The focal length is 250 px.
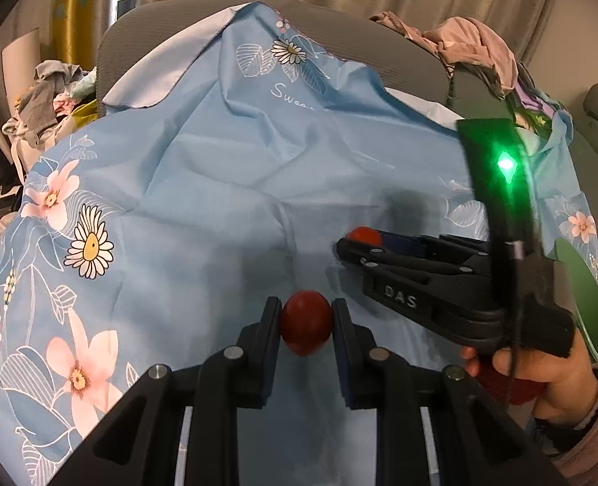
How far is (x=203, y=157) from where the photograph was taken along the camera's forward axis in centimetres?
25.4

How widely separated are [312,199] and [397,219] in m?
0.09

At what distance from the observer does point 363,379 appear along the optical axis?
0.07 metres

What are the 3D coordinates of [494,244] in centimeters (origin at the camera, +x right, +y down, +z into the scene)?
(8.3, 0.1, 8.4)

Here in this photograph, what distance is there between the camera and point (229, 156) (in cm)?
26.4

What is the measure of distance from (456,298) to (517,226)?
4.1 centimetres

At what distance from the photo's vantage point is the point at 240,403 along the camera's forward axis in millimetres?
66

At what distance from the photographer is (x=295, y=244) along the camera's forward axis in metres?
0.21

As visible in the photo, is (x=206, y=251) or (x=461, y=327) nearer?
(x=461, y=327)

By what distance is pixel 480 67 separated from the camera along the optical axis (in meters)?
0.39

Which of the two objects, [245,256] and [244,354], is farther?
[245,256]

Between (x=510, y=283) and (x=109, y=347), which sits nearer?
(x=510, y=283)

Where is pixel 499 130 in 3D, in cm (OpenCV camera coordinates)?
(8.1, -4.6, 7.1)

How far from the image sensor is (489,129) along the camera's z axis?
0.07 m

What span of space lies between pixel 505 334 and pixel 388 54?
52.1 cm

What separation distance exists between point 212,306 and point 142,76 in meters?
0.41

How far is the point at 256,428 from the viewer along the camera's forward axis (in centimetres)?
12.0

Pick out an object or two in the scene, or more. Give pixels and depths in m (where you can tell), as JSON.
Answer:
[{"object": "green plate", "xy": [592, 302]}, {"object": "dark red fruit", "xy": [307, 323], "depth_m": 0.103}, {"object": "green light", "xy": [506, 164], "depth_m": 0.073}, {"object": "blue floral cloth", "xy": [210, 178], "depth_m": 0.200}]
